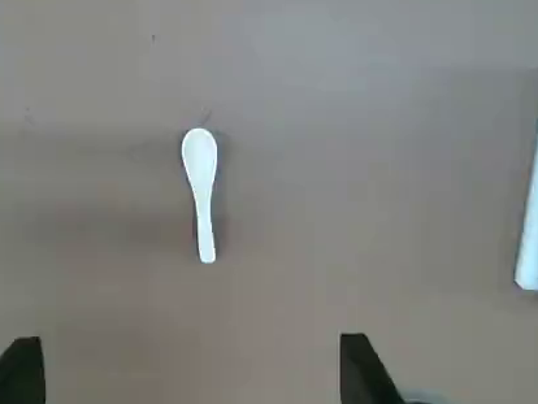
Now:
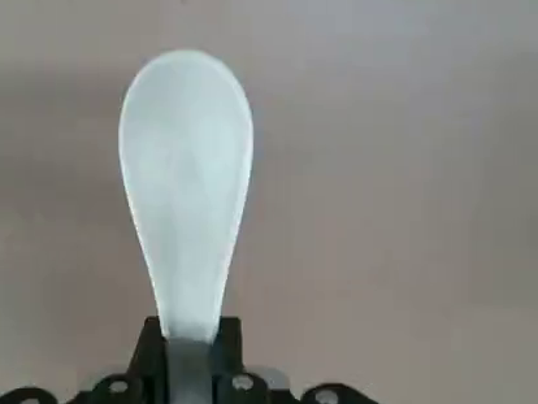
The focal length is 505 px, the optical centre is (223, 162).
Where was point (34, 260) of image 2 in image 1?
[28, 269]
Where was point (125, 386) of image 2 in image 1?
on the gripper
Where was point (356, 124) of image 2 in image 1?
[307, 133]
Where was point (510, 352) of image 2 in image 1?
[462, 336]
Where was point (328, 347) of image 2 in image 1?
[297, 339]
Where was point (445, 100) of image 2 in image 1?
[382, 110]
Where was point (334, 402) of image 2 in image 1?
on the gripper
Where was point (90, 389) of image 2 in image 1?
on the gripper
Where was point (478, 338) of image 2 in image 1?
[432, 324]
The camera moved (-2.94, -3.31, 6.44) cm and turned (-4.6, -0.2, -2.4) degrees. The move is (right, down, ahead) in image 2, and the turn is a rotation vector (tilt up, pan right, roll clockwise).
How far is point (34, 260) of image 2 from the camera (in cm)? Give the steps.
Match in image 1: (28, 269)
Lens distortion: small
Corrected for the turn = (28, 269) rotated by (4.6, 0.2, 2.4) degrees = (29, 219)
Shift in y = 219 − 260 = -41 px
Pixels from centre = 219 − 162 = 57 px
Depth = (focal length × move down − pixels from centre × move ahead) / shift = (505 × (-3.31) − 57 × 6.44) / (-41) = (-1671.55 − 367.08) / (-41) = -2038.63 / (-41) = 49.7 cm
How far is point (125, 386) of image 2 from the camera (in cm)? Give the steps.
Match in image 1: it moves with the camera, so can't triangulate
Depth ≈ 10.7 cm
